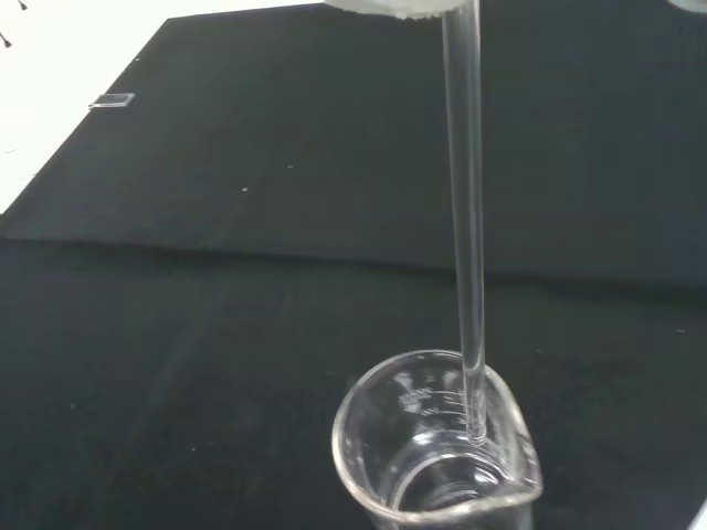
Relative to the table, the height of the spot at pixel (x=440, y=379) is 8.2 centimetres.
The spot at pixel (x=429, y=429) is 4.6 centimetres above the table.
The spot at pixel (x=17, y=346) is 0.0 centimetres above the table.
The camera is 31.8 centimetres above the table.
